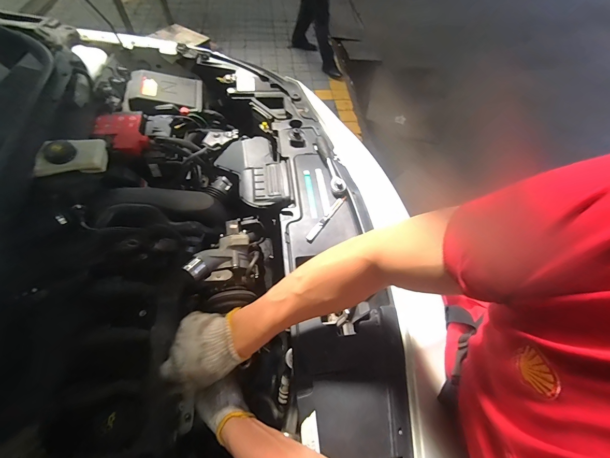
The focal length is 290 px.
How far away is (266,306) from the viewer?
41.8 centimetres

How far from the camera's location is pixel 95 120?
0.685 m

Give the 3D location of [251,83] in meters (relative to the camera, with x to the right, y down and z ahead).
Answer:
(-0.163, -0.448, 0.892)

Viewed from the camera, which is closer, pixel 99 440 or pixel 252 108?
pixel 99 440

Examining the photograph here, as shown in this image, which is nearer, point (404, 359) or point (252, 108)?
point (404, 359)

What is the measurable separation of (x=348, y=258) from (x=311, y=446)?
282mm

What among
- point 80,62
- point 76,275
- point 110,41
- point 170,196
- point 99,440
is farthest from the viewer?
point 110,41

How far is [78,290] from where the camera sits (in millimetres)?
516

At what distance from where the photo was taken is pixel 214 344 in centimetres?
41.7

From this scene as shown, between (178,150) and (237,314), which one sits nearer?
(237,314)

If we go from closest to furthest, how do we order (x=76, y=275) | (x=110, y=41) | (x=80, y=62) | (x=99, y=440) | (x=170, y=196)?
(x=99, y=440) < (x=76, y=275) < (x=170, y=196) < (x=80, y=62) < (x=110, y=41)

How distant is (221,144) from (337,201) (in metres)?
0.363

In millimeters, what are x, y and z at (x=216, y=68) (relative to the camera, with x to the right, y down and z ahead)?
(-269, -486, 878)

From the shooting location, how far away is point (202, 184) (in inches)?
33.58

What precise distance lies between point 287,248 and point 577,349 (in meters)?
0.476

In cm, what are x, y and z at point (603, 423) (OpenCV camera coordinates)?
(16.9, 11.0, 16.4)

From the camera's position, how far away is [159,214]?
59.0 centimetres

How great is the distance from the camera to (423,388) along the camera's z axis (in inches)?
17.97

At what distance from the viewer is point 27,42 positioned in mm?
675

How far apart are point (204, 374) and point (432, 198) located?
230.5cm

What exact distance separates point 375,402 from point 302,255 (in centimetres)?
28.3

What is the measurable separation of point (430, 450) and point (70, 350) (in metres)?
0.563

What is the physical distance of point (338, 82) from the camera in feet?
8.005
